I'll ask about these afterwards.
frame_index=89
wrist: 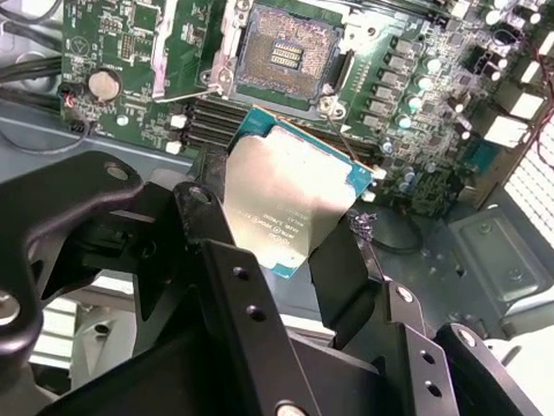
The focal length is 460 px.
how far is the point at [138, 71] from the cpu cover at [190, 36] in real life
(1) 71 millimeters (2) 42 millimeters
(2) 42 millimeters

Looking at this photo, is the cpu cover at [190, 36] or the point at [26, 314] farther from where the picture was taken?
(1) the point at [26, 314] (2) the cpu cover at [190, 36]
(2) the cpu cover at [190, 36]

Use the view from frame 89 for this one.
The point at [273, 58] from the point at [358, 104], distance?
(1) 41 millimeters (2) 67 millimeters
(2) 67 millimeters

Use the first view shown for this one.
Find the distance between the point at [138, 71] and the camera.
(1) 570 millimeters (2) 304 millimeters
(2) 304 millimeters

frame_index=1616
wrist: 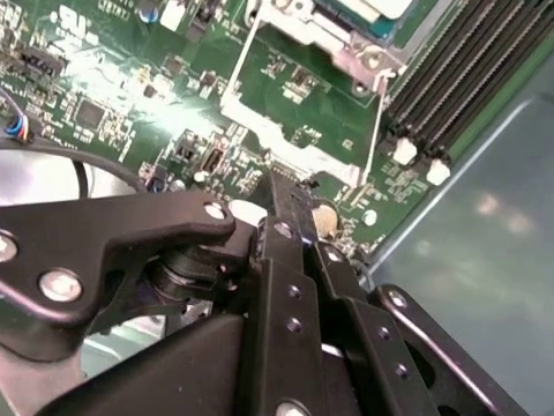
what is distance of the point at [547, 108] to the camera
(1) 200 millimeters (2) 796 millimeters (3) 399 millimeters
(1) 200 millimeters

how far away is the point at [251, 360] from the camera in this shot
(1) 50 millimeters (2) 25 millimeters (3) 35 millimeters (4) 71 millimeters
(4) 71 millimeters

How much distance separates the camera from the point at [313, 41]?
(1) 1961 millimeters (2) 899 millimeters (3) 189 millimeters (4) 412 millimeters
(3) 189 millimeters

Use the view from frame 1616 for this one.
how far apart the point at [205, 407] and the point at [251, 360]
11 millimeters

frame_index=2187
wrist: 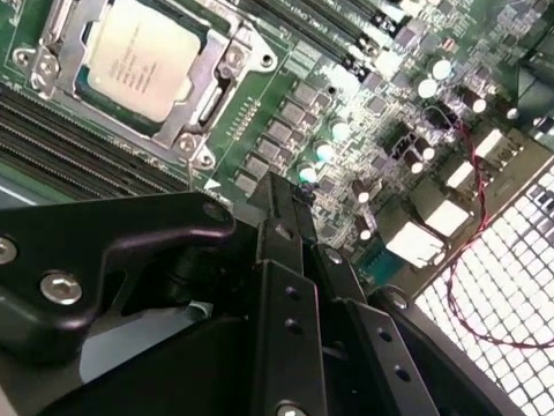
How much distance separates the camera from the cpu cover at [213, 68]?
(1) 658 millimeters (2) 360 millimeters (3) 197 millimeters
(3) 197 millimeters

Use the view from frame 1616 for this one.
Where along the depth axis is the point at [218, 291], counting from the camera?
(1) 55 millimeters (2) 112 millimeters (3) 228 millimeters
(2) 112 millimeters

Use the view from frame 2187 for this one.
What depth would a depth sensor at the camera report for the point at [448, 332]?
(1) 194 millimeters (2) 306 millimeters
(1) 194 millimeters

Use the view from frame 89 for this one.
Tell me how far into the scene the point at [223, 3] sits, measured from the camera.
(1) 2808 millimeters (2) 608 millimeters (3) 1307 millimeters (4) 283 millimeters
(4) 283 millimeters

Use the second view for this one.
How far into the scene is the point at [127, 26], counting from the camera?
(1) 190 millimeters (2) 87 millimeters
(1) 190 millimeters

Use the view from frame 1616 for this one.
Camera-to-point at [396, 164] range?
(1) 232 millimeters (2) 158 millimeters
(1) 232 millimeters

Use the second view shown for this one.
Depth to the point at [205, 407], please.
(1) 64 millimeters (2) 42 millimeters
(1) 64 millimeters

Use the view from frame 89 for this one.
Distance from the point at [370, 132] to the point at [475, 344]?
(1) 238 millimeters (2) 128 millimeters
(1) 238 millimeters

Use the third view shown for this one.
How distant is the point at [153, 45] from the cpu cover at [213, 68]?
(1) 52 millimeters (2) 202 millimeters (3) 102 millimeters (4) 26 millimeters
(4) 26 millimeters

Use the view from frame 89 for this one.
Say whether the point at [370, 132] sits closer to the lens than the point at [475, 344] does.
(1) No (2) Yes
(1) No

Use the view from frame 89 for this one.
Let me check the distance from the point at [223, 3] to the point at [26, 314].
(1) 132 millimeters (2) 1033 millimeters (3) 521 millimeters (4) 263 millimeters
(4) 263 millimeters

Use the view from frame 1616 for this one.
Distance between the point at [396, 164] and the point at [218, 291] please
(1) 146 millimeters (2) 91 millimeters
(1) 146 millimeters

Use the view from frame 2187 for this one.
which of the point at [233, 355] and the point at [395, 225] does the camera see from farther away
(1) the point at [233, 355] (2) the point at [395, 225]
(2) the point at [395, 225]

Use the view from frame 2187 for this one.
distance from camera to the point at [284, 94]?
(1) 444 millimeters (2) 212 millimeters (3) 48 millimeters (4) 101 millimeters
(2) 212 millimeters

